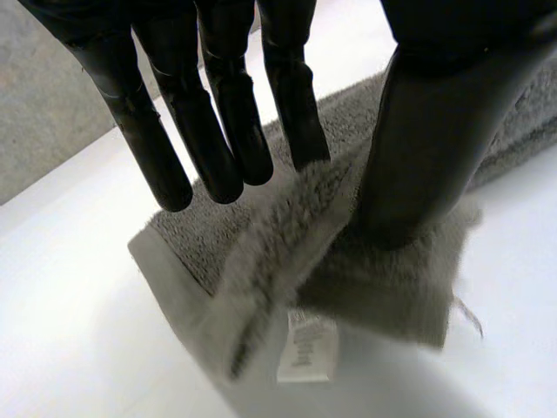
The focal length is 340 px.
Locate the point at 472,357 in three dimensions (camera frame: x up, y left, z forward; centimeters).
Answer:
(-8.1, -10.8, 18.9)

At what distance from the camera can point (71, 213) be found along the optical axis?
16.93 inches

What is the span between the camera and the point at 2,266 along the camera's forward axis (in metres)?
0.403

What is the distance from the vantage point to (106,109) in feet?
1.930

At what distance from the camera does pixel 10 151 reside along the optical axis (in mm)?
541

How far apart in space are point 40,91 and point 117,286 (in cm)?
41.8

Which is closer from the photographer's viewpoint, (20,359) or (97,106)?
(20,359)

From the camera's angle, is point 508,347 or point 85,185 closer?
point 508,347

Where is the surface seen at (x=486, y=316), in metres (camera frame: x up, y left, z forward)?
(-0.062, -0.122, 0.199)

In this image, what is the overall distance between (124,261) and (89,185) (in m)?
0.210

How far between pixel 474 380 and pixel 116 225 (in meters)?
0.344

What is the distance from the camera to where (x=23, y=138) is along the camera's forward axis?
544mm

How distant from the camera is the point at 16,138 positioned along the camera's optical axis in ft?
1.769

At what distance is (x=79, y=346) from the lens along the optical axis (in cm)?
26.8

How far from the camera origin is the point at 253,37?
637 millimetres

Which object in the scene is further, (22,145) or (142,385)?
(22,145)

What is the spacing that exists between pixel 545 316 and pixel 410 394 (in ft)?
0.287
